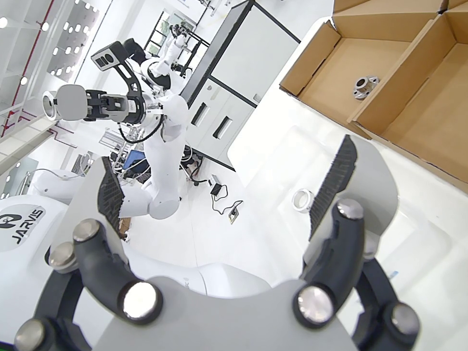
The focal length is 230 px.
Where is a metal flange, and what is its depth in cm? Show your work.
Location: (365, 85)
Edge pixels: (354, 97), (371, 77)
Size in the image = √((371 - 354)² + (97 - 77)²) = 26 px
True size ≈ 5.0 cm
Depth = focal length · true size / size in the image = 230 · 5.0 / 26 = 44.2 cm
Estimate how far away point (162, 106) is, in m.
0.518
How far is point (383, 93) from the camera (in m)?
0.367
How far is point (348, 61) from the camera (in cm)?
55.9
